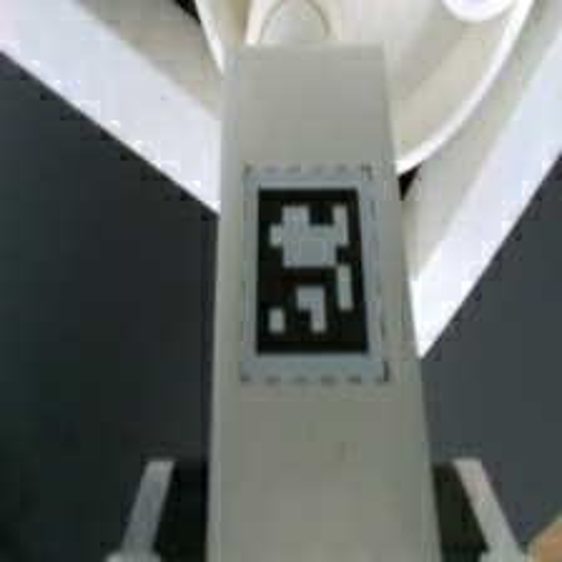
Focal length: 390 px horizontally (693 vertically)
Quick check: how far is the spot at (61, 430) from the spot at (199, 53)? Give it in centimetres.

18.1

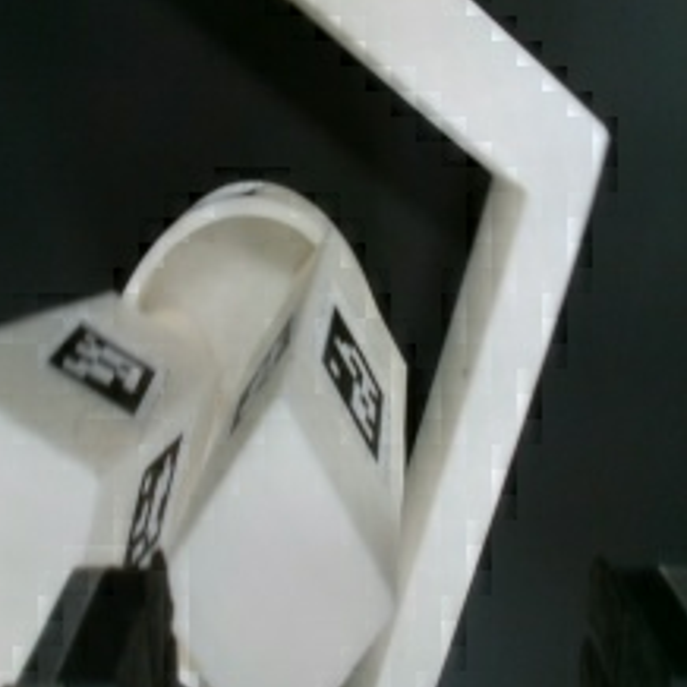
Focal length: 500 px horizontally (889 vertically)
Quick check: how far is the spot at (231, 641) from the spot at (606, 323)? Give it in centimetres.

16.4

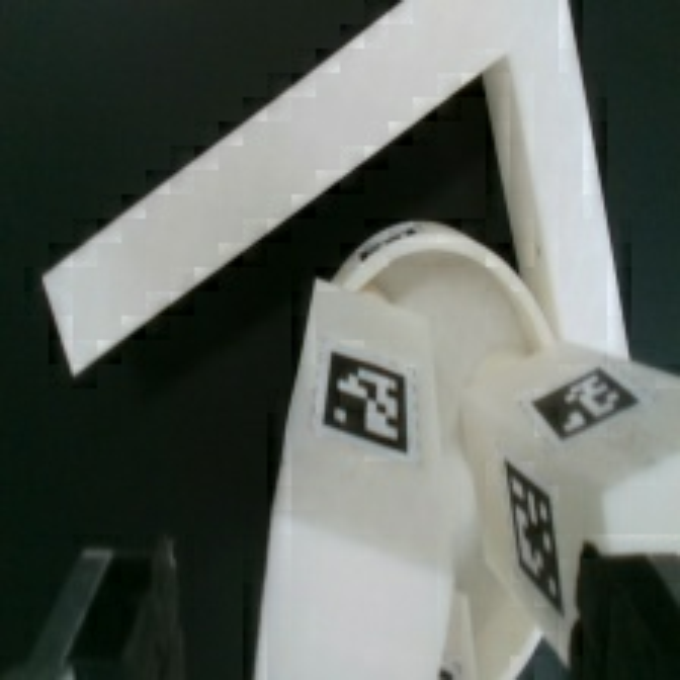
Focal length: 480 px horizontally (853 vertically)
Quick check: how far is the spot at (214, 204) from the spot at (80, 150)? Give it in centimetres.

6.5

